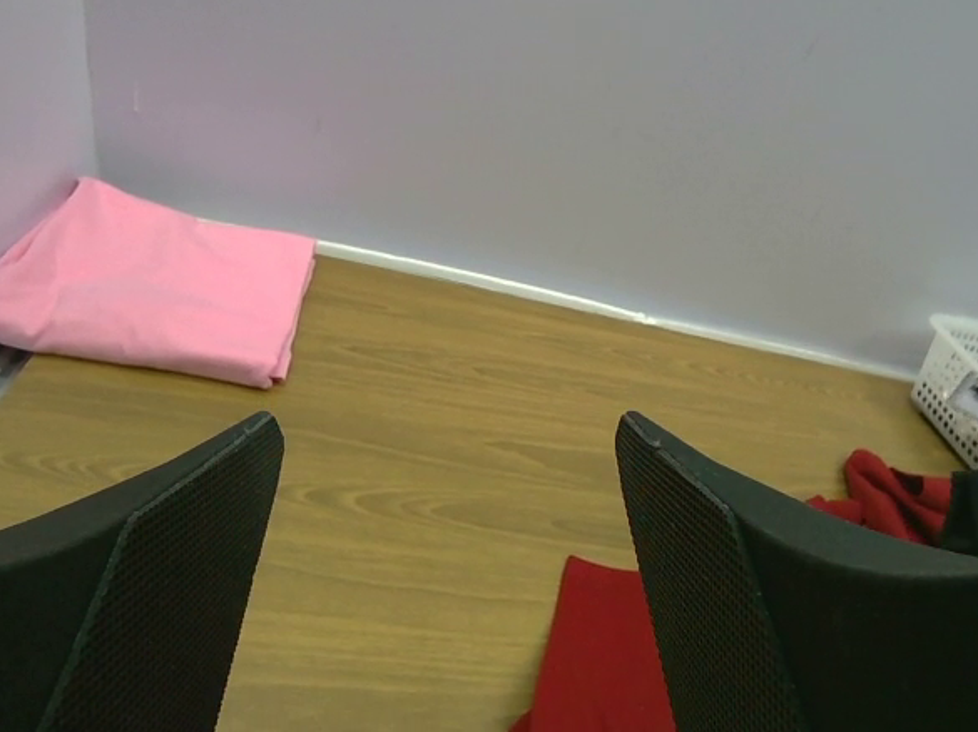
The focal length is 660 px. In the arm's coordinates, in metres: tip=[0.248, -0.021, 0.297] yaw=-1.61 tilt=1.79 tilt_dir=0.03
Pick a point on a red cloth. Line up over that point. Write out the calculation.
Red cloth: pixel (599, 689)
Going straight down, the gripper lands: below the image
Gap right in the image ≈ 0.167 m
Gap up in the image ≈ 0.091 m
Image right, in the arm's axes = (cos(yaw), sin(yaw)) = (cos(-1.61), sin(-1.61)) = (-0.039, -0.999)
Image up, in the arm's axes = (-sin(yaw), cos(yaw)) = (0.999, -0.039)
Move = gap right * image right + gap up * image up = 0.167 * (-0.039, -0.999) + 0.091 * (0.999, -0.039) = (0.084, -0.170) m
Target = tip + move = (0.248, -0.021) + (0.084, -0.170) = (0.332, -0.191) m
Distance to move = sqrt(0.084^2 + (-0.170)^2) = 0.190 m
Already lined up (within 0.02 m)? 0.190 >= 0.02, so no
